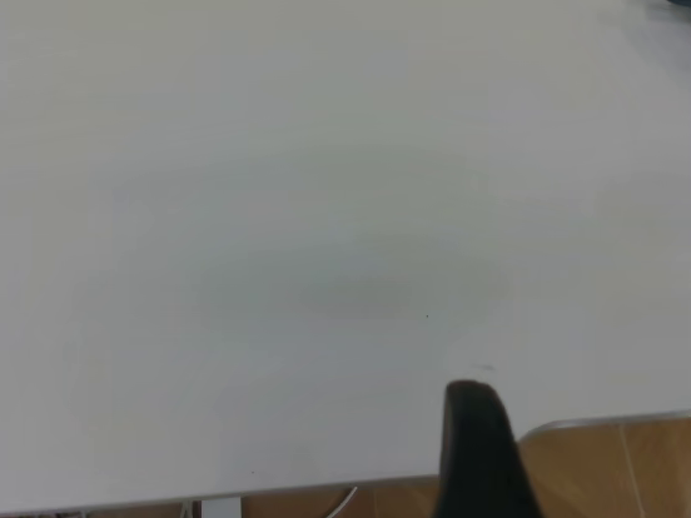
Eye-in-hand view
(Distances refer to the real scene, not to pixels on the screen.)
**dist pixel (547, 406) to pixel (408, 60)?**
Around 10.7 inches.

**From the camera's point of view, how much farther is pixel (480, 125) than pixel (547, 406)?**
Around 3.5 inches.

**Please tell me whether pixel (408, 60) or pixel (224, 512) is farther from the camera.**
Pixel (224, 512).

